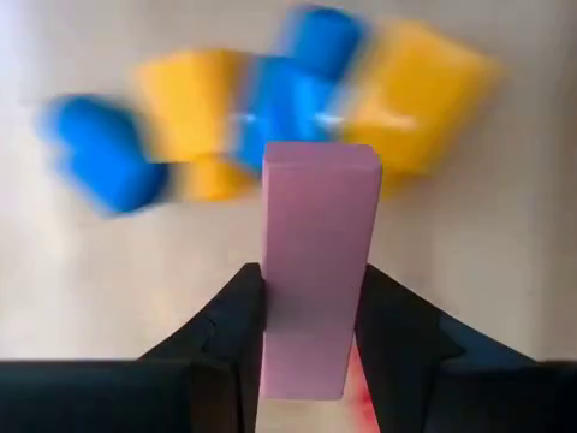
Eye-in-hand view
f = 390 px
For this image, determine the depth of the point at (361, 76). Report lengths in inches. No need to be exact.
5 inches.
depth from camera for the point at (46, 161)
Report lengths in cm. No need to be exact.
21 centimetres.
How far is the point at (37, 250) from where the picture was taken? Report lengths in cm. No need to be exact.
23 centimetres.
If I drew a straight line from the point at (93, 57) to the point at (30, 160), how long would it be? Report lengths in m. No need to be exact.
0.08 metres.
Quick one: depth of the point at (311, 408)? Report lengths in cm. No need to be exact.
20 centimetres.
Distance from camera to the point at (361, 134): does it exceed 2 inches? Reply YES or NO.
YES.
